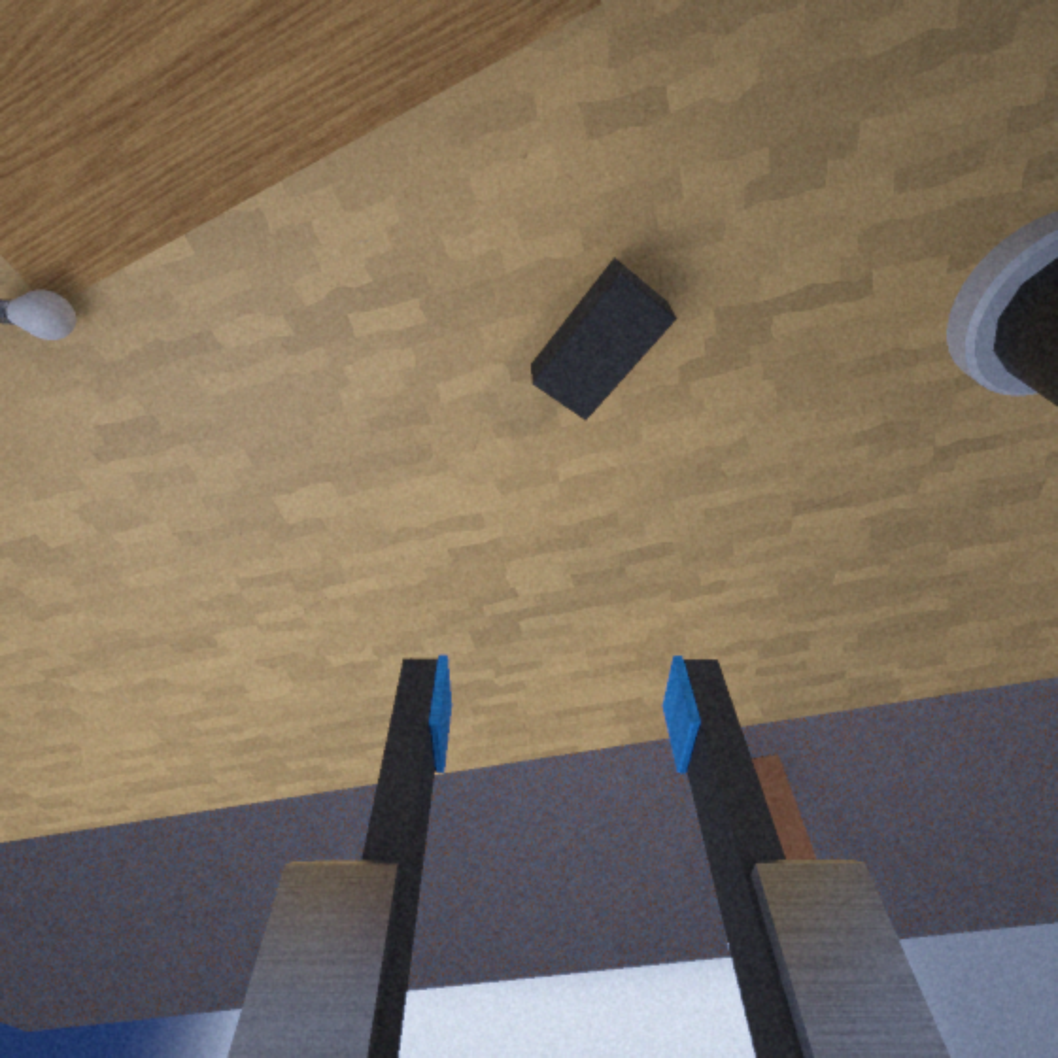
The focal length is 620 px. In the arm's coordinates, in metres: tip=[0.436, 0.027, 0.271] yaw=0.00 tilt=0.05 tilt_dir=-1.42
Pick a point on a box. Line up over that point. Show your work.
Box: at (601, 341)
Where the gripper would land: (535, 325)
Error right in the picture ≈ 0.032 m
Error up in the picture ≈ 0.003 m
Picture right, in the arm's axes = (cos(yaw), sin(yaw)) = (cos(0.00), sin(0.00)) = (1.000, 0.000)
Picture up, in the arm's axes = (-sin(yaw), cos(yaw)) = (0.000, 1.000)
Move = error right * picture right + error up * picture up = 0.032 * (1.000, 0.000) + 0.003 * (0.000, 1.000) = (0.032, 0.003) m
New position = tip + move = (0.436, 0.027) + (0.032, 0.003) = (0.468, 0.030) m
Distance to move = sqrt(0.032^2 + 0.003^2) = 0.032 m
Lined up already (within 0.02 m)? 0.032 >= 0.02, so no
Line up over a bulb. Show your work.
Bulb: at (40, 314)
Where the gripper would land: (535, 325)
Error right in the picture ≈ -0.238 m
Error up in the picture ≈ 0.012 m
Picture right, in the arm's axes = (cos(yaw), sin(yaw)) = (cos(0.00), sin(0.00)) = (1.000, 0.000)
Picture up, in the arm's axes = (-sin(yaw), cos(yaw)) = (0.000, 1.000)
Move = error right * picture right + error up * picture up = -0.238 * (1.000, 0.000) + 0.012 * (0.000, 1.000) = (-0.238, 0.012) m
New position = tip + move = (0.436, 0.027) + (-0.238, 0.012) = (0.198, 0.039) m
Distance to move = sqrt((-0.238)^2 + 0.012^2) = 0.238 m
Lined up already (within 0.02 m)? 0.238 >= 0.02, so no
